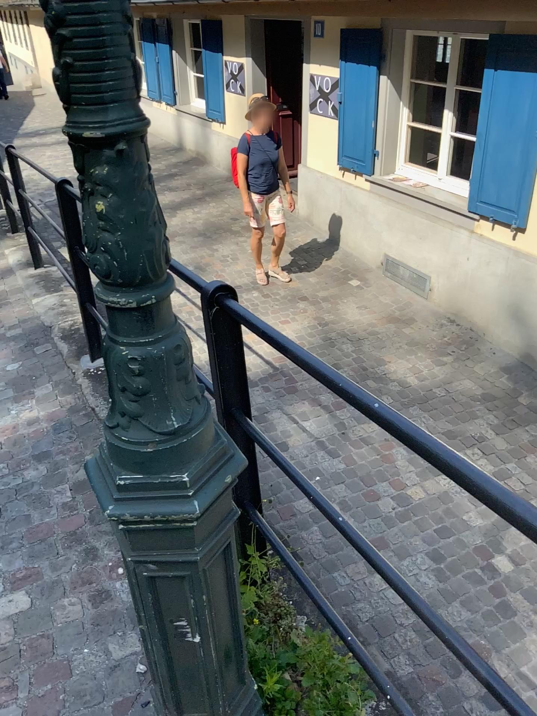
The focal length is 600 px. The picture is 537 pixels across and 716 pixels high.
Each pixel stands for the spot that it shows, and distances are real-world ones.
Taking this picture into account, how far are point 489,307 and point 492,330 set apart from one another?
185mm

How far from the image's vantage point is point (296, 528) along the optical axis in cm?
343

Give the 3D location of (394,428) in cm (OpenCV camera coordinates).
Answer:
(18, 10, 87)

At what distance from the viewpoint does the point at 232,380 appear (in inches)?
59.1

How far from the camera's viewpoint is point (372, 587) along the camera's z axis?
305cm

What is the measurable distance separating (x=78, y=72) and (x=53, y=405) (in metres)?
2.49

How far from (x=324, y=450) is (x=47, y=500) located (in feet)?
6.61

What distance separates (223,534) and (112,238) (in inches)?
23.0

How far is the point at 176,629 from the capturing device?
3.64ft

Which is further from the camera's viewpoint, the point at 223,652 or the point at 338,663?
the point at 338,663

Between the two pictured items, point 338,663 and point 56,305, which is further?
point 56,305

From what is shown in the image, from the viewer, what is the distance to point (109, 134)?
688mm

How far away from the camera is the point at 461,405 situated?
4367 millimetres

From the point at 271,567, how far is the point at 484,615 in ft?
5.75

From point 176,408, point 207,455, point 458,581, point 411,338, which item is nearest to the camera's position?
point 176,408

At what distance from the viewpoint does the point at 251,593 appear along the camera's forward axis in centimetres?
168

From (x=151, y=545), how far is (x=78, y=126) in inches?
25.7

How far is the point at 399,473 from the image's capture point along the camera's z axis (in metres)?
3.80

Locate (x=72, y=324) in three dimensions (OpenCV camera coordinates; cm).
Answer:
(-127, -20, 384)

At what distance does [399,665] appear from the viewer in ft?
8.87

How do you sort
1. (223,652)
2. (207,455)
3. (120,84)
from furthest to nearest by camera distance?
1. (223,652)
2. (207,455)
3. (120,84)

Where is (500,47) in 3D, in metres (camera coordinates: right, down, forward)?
(1.64, -2.19, 4.22)

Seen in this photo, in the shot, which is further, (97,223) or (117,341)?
(117,341)
